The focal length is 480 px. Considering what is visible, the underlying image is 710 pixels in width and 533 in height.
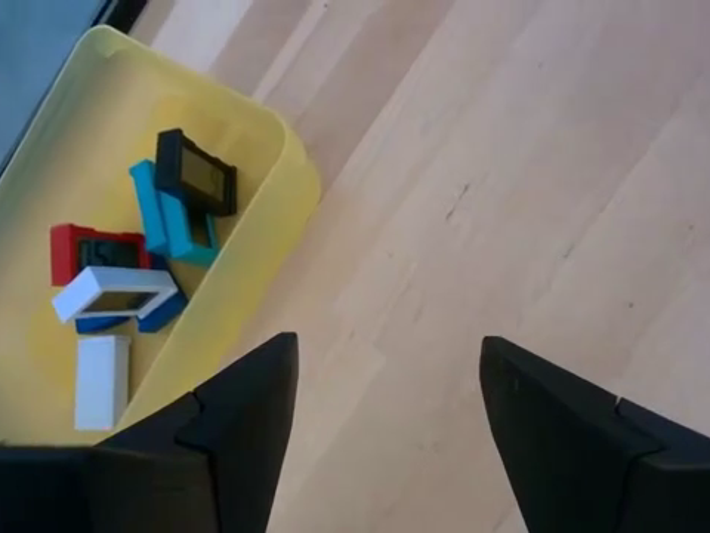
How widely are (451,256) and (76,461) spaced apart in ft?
0.817

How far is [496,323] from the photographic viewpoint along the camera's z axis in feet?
0.843

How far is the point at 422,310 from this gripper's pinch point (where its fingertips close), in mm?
164

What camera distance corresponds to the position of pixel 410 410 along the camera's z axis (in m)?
0.263

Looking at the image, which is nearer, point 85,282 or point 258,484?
point 258,484

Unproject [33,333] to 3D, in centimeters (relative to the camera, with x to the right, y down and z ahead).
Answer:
(-25.3, 5.3, 36.7)

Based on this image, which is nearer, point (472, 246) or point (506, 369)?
point (506, 369)

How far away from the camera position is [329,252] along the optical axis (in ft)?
0.974

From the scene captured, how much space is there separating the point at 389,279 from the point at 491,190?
7.6cm

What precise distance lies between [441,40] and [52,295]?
13.43 inches

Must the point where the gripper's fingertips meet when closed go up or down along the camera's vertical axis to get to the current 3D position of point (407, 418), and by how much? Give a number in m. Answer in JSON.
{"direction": "down", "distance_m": 0.063}

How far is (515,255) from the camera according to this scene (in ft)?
0.853

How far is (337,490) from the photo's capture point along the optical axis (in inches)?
10.56

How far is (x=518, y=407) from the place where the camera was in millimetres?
87

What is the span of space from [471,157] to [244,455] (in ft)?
0.794

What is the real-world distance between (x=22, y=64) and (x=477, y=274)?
2.173 metres

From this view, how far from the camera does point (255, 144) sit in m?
0.330

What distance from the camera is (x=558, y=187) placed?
25.9cm

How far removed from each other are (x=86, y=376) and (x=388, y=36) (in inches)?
11.93

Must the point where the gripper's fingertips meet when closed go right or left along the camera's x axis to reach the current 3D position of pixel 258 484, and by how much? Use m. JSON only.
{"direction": "left", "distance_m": 0.023}

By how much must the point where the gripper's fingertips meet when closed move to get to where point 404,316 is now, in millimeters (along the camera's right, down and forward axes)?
(21, 8, 165)

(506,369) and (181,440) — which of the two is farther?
(506,369)

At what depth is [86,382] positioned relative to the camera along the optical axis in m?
0.318

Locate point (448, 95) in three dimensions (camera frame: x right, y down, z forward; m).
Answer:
(0.056, -0.102, 0.289)

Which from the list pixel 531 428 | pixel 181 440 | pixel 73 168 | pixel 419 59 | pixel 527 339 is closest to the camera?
pixel 181 440

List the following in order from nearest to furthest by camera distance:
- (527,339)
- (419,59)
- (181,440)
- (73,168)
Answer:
(181,440) → (527,339) → (419,59) → (73,168)

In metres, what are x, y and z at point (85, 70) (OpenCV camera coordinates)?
(-0.183, -0.132, 0.318)
